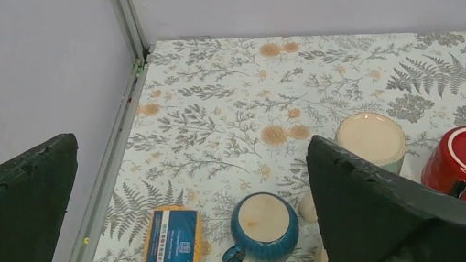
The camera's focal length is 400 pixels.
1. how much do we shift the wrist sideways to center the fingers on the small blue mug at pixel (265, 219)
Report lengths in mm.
87 right
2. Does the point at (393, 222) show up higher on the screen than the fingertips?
no
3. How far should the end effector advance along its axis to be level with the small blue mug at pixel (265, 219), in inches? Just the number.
4.1
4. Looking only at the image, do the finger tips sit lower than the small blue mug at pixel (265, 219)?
no
